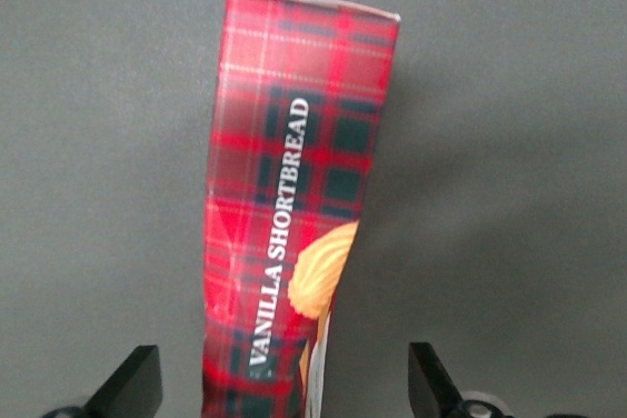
* **finger-to-box at (x=288, y=214) gap (meters):** 0.078
